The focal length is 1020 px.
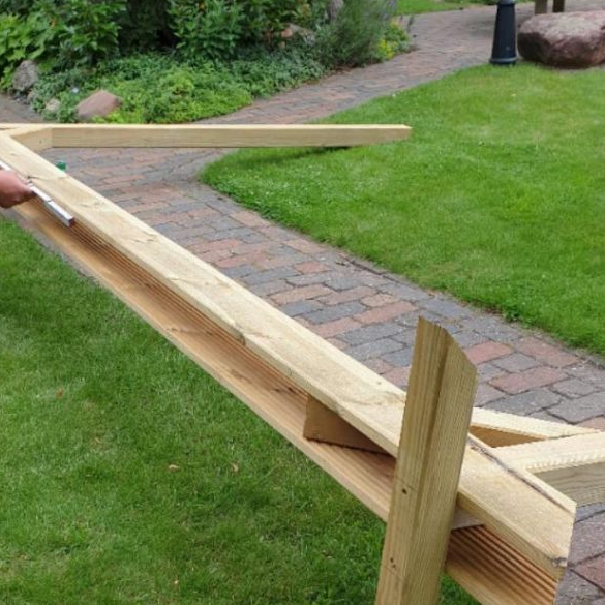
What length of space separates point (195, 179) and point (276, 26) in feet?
11.1

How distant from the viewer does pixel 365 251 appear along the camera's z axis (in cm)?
548

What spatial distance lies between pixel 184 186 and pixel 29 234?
4.31 feet

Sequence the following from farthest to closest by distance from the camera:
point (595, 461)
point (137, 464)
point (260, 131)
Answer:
point (260, 131) → point (137, 464) → point (595, 461)

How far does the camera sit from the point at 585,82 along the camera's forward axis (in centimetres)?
892

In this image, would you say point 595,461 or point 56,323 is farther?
point 56,323

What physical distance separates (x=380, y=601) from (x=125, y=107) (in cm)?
686

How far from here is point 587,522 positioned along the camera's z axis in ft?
10.7

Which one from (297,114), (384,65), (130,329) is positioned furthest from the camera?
(384,65)

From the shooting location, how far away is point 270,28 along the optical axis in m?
9.83

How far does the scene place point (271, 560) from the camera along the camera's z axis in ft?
10.0

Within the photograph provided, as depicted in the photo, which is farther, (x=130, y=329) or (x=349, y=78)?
(x=349, y=78)

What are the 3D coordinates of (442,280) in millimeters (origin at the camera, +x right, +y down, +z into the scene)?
(687, -108, 5070)

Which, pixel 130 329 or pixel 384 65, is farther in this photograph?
pixel 384 65

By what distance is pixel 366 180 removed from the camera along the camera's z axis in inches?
259

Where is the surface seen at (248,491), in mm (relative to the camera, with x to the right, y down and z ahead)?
(-178, 625, 3393)

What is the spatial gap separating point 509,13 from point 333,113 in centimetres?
227

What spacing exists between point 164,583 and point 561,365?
2027 millimetres

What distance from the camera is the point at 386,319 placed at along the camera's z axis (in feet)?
15.5

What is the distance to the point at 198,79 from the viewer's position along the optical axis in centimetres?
907

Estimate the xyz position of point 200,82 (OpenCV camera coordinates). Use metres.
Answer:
(-0.91, -1.96, 9.06)

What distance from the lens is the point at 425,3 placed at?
14412mm

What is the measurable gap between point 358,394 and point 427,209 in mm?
3784
